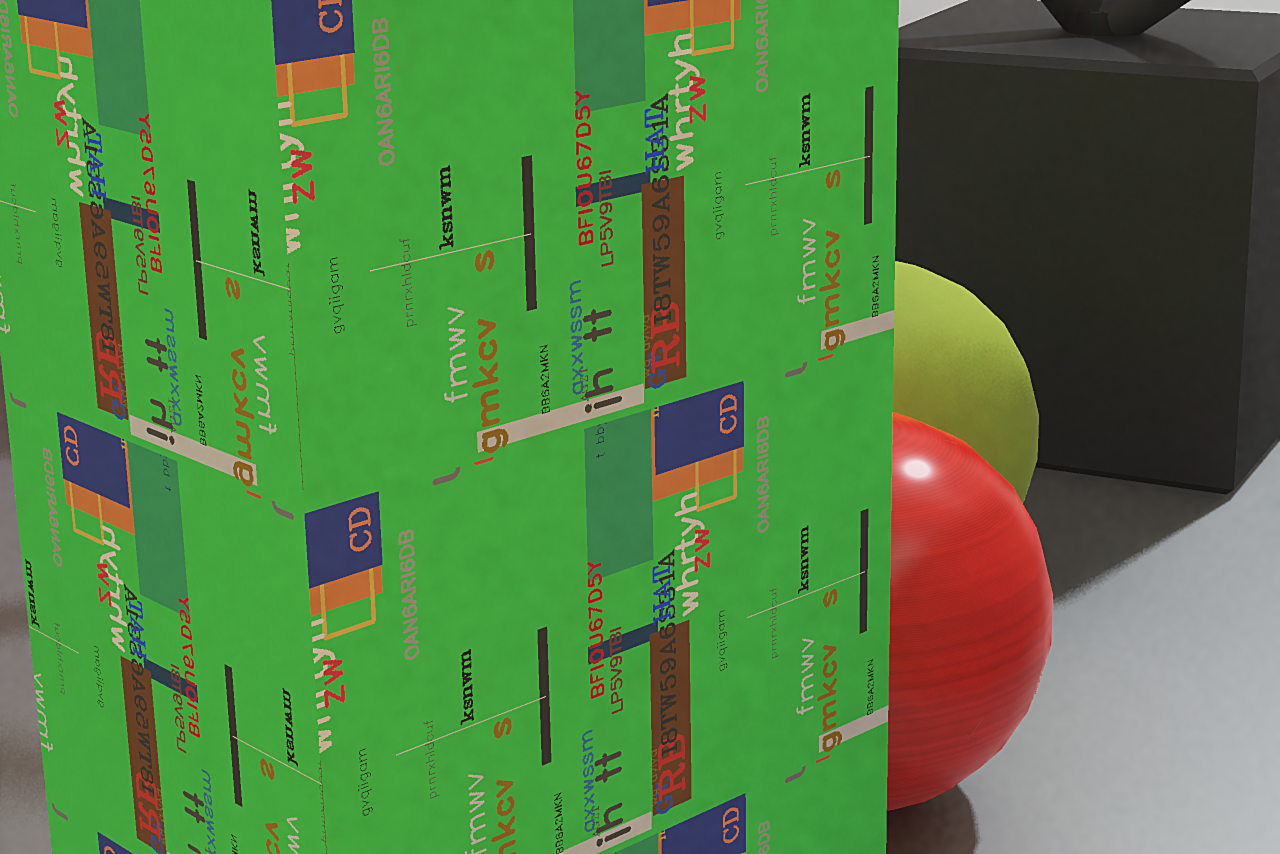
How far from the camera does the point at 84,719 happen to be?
0.292 meters

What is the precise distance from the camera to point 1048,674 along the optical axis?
436 millimetres

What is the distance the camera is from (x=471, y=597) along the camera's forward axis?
0.264 meters

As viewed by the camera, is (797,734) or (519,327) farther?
(797,734)

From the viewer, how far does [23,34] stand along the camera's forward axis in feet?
0.871

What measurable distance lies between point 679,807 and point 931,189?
264 millimetres

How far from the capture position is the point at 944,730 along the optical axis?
1.184 ft

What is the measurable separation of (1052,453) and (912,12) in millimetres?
665

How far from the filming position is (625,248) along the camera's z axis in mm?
268

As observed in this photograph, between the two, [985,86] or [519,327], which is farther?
[985,86]

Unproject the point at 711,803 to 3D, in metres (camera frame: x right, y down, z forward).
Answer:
(0.009, 0.046, 0.299)

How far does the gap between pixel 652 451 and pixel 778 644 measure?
0.120 ft

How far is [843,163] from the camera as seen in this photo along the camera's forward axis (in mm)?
290

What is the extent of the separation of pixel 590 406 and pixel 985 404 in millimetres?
183

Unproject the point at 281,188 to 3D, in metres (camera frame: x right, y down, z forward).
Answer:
(-0.034, -0.023, 0.236)

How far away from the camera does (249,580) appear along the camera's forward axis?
0.841 feet

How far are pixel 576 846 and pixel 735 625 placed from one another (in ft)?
0.108

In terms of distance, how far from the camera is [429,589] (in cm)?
25.9

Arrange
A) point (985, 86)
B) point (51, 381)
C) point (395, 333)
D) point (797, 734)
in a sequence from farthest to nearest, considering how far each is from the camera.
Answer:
point (985, 86) → point (797, 734) → point (51, 381) → point (395, 333)

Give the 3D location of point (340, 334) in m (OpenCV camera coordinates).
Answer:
(-0.030, -0.009, 0.244)

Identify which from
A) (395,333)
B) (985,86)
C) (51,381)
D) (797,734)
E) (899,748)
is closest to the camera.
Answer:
(395,333)

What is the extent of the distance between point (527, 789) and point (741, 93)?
82 millimetres

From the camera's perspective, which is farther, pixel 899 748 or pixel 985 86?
pixel 985 86
